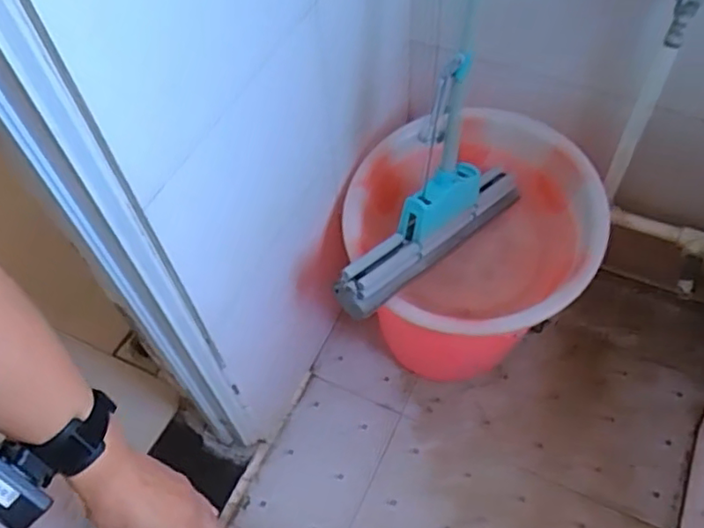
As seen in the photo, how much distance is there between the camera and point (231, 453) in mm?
1106

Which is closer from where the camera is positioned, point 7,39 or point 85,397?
point 7,39

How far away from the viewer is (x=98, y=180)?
1.721ft

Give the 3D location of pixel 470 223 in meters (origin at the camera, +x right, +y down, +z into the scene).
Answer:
(0.180, -0.062, 0.957)

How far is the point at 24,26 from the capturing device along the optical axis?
0.405 metres

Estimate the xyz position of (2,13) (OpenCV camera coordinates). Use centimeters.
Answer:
(-21.6, -15.4, 39.2)

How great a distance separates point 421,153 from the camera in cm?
98.9

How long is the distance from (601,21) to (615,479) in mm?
728

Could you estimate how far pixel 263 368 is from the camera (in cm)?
102.0

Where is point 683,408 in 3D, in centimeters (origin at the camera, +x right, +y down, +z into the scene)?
(58.4, 25.5, 110.5)

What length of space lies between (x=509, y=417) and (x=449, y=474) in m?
0.153

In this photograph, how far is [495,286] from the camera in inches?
40.78

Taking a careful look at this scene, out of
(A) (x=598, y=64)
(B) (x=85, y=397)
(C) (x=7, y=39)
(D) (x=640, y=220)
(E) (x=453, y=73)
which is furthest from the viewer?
(D) (x=640, y=220)

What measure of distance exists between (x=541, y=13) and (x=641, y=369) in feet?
2.169

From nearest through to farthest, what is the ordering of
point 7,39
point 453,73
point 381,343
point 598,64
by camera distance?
point 7,39
point 453,73
point 598,64
point 381,343

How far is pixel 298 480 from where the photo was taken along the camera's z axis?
109.5 cm

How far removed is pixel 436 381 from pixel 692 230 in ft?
1.665

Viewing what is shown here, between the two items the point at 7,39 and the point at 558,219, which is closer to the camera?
the point at 7,39

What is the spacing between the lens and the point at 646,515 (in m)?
1.023

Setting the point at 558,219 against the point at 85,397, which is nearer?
the point at 85,397

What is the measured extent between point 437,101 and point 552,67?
28.1 cm

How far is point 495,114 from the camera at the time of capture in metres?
1.015

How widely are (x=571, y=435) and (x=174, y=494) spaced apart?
0.816m
